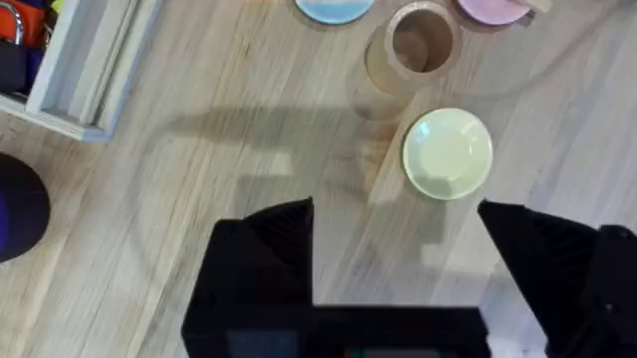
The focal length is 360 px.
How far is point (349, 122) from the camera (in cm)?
31.8
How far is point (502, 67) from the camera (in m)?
0.32
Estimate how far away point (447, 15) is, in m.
0.26
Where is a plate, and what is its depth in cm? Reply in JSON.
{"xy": [448, 147], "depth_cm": 32.1}
